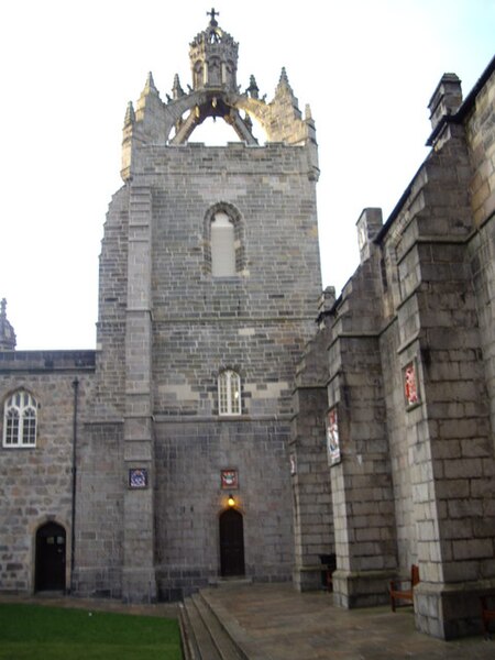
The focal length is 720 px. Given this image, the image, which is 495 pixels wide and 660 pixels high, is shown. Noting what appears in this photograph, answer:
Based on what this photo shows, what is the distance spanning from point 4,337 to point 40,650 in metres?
21.5

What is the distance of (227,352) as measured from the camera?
25844mm

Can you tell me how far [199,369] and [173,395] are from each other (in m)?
1.34

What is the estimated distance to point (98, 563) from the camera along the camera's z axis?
23.3m

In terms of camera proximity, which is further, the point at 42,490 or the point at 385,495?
the point at 42,490

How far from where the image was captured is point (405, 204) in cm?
1525

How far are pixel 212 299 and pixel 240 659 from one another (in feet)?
57.6

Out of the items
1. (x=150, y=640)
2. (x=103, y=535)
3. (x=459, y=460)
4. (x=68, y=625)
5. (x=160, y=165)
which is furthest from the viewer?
(x=160, y=165)

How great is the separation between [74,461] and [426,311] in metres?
16.7

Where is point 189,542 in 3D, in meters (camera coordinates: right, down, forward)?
(-1.90, 7.00, 23.59)

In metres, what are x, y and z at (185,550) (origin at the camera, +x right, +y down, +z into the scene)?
(-2.03, 7.22, 23.48)

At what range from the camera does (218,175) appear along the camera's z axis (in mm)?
28172

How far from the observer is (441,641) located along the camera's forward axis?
958 centimetres

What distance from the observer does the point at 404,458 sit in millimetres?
14594

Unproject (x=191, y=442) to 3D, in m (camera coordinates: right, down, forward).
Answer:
(-1.91, 3.87, 24.64)

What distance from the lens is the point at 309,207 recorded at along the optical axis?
92.2 ft

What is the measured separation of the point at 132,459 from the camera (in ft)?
75.9

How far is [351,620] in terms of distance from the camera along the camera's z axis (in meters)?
12.4

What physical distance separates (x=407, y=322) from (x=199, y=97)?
2265 centimetres

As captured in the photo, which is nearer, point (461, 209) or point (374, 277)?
point (461, 209)

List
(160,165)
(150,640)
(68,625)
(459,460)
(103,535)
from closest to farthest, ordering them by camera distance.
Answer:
1. (459,460)
2. (150,640)
3. (68,625)
4. (103,535)
5. (160,165)

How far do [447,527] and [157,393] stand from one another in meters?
16.1

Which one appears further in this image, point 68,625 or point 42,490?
point 42,490
